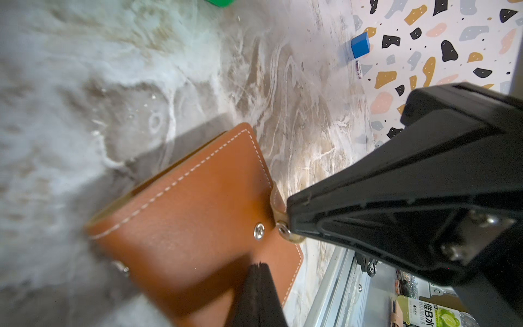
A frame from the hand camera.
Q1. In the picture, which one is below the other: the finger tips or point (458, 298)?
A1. point (458, 298)

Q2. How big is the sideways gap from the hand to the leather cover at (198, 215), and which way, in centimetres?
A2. 2.4 to the left

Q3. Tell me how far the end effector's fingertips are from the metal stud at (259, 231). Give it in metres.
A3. 0.020

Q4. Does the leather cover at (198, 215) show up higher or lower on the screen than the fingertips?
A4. higher

